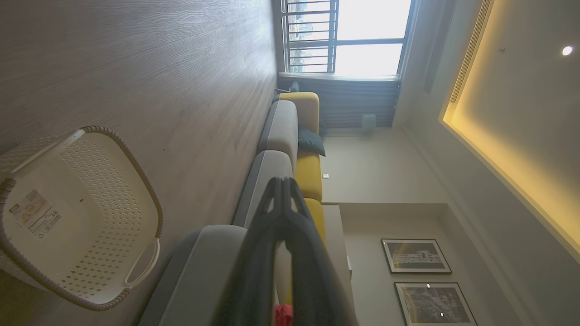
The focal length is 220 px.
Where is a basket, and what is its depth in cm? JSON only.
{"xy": [81, 215], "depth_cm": 46.2}
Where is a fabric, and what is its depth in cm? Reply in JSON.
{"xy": [309, 174], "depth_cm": 242.7}
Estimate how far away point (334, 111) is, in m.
3.750
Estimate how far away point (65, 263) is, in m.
0.419
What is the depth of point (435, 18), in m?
2.987
